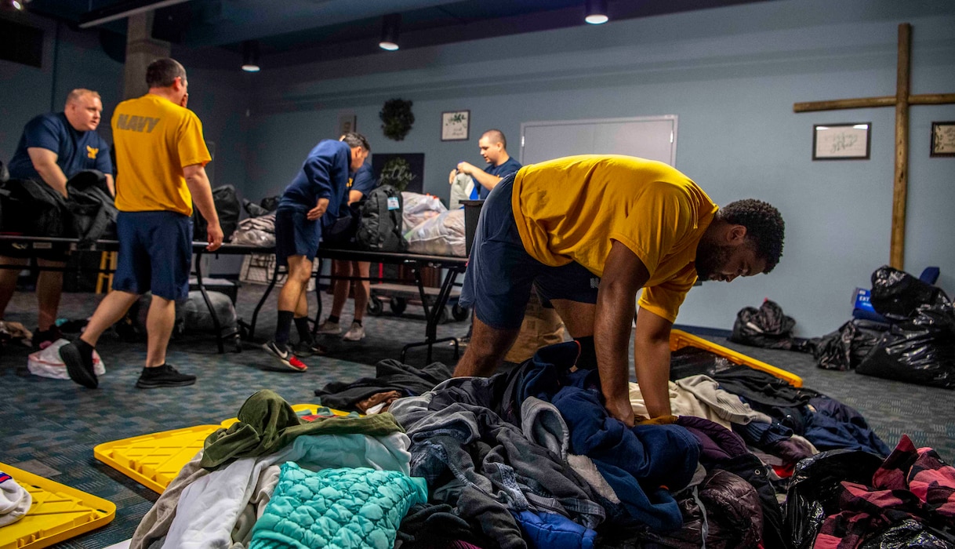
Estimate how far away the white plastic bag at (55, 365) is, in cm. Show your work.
Opposite edges: (27, 361), (103, 361)
True size ~ 38.1 cm
Size in the image = 103 - 27 = 76 px
Focal length ~ 650 px
Distance from the camera = focal length * true size / size in the image = 650 * 38.1 / 76 = 325.9 cm
